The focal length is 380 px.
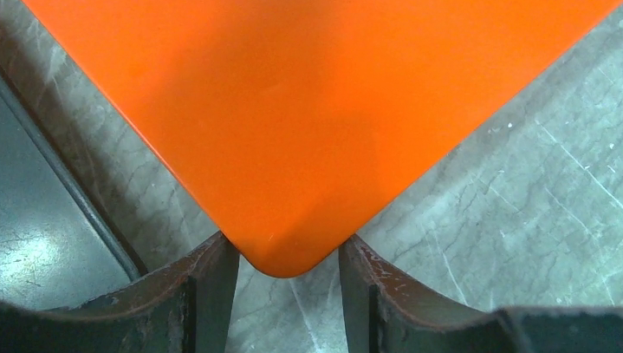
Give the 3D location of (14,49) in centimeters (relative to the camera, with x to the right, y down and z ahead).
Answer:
(-14.5, -6.2, 17.9)

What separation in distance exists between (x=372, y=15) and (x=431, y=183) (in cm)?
9.6

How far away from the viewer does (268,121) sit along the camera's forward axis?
0.395ft

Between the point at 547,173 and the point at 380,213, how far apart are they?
91 mm

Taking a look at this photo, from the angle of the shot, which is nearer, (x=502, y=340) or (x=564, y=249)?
(x=502, y=340)

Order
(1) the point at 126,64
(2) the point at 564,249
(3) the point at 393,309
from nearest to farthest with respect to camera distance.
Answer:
(3) the point at 393,309 → (1) the point at 126,64 → (2) the point at 564,249

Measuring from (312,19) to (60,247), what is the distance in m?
0.154

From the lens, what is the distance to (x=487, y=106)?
12.8cm

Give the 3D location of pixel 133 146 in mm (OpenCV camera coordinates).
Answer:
(-86, -15, 180)

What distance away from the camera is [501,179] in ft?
0.635

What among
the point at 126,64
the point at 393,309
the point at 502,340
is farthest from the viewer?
the point at 126,64

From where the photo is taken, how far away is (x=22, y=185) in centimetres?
17.3

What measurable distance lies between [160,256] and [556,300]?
199mm

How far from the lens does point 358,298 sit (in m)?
0.096

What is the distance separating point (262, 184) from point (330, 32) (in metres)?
0.054

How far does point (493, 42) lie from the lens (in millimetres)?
129

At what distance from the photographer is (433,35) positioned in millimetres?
127

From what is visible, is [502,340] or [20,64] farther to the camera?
[20,64]

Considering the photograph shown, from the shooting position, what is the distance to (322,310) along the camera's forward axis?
18.0 cm

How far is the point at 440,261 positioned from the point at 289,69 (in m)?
0.124

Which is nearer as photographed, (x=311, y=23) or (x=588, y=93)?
(x=311, y=23)

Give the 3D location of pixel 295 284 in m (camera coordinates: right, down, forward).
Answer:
(-0.008, 0.053, 0.180)

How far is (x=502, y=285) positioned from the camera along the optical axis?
0.188 meters
